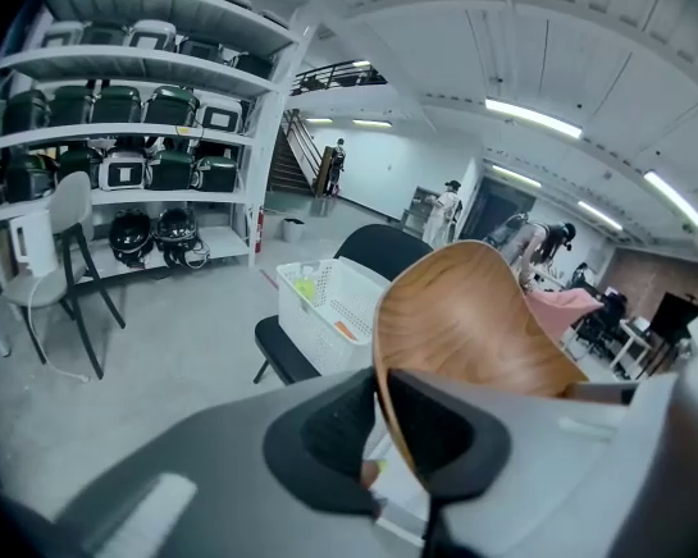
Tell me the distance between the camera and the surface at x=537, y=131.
1.50 m
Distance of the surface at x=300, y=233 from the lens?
2.35 m
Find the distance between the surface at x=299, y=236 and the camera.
2.35 m
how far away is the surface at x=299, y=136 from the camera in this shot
4.71 m
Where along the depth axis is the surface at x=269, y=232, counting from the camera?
2.28 m
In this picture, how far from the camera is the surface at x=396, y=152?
4.23 m
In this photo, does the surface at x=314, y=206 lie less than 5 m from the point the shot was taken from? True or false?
true
